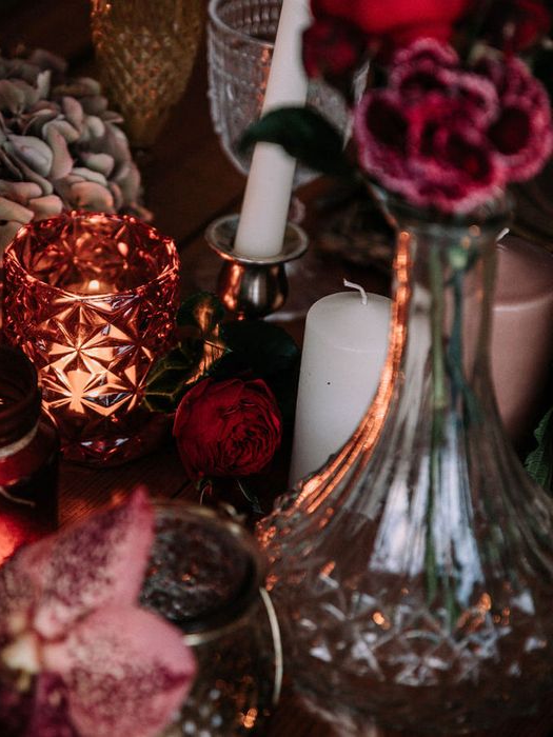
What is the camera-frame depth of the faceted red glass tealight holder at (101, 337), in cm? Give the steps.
Edge pixels: (90, 212), (90, 465)
Actual size across the line of sight ≈ 14.7 cm
Apparent size = 465 - 212 = 253 px
Focal length ≈ 1180 px
Depth = focal length * actual size / apparent size = 1180 * 14.7 / 253 = 68.6 cm
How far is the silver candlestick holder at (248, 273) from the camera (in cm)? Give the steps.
Edge pixels: (238, 214), (238, 318)
Actual size across the line of sight ≈ 6.8 cm
Apparent size = 318 - 214 = 104 px
Depth = focal length * actual size / apparent size = 1180 * 6.8 / 104 = 77.2 cm
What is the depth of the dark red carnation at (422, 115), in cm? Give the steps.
Edge pixels: (431, 39), (431, 208)
Actual size across the line of sight ≈ 5.6 cm
Apparent size = 208 - 39 = 169 px
Depth = focal length * actual size / apparent size = 1180 * 5.6 / 169 = 39.1 cm
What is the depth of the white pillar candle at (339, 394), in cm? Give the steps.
Edge pixels: (345, 280), (326, 462)
Actual size across the line of sight ≈ 9.8 cm
Apparent size = sqrt((345 - 326)^2 + (462 - 280)^2) = 183 px
Depth = focal length * actual size / apparent size = 1180 * 9.8 / 183 = 63.2 cm
